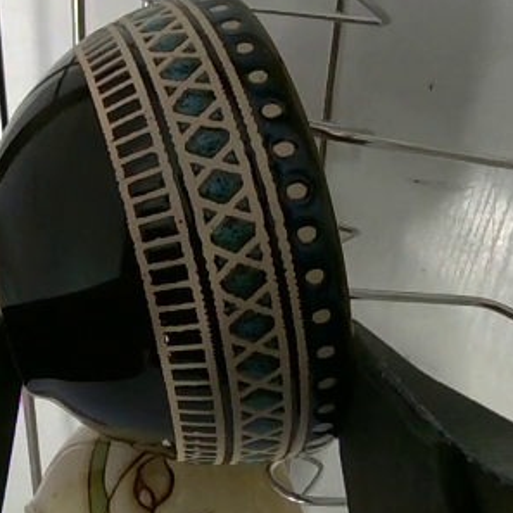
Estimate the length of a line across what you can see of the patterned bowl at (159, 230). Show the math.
True size ~ 8.5 cm
Opposite edges: (107, 26), (216, 462)
Size in pixels = sqrt((216 - 107)**2 + (462 - 26)**2) = 449 px
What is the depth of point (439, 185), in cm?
20.9
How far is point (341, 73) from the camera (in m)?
0.211
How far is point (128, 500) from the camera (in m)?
0.179
